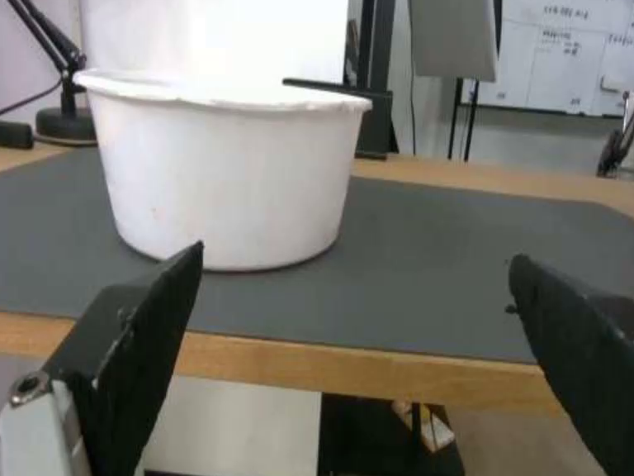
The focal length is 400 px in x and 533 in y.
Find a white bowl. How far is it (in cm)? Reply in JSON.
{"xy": [240, 168], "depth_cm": 26.5}
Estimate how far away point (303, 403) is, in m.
1.066
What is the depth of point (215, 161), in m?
0.260
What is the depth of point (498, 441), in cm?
141.6
